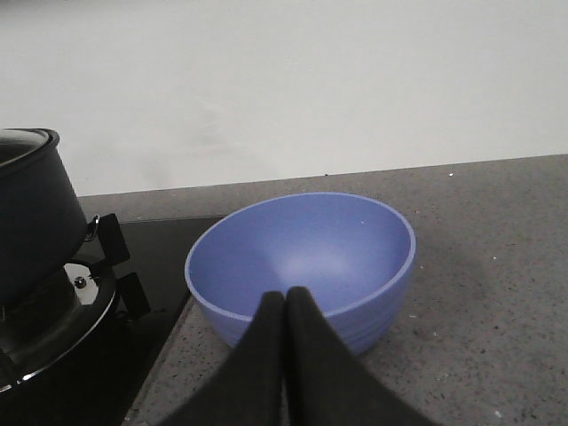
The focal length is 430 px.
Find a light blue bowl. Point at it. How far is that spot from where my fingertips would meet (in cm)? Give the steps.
Where the fingertips would meet: at (290, 321), depth ≈ 11.7 cm
Light blue bowl: at (343, 246), depth ≈ 33.9 cm
Ahead = object depth - fingertip depth = 33.9 - 11.7 = 22.2 cm
Right of the fingertips ≈ 4.3 cm
Down from the fingertips ≈ 0.1 cm
Distance = sqrt(ahead^2 + right^2 + down^2) = sqrt(22.2^2 + 4.3^2 + 0.1^2) = 22.6 cm
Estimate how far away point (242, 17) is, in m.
0.51
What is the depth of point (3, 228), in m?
0.28
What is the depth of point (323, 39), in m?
0.50
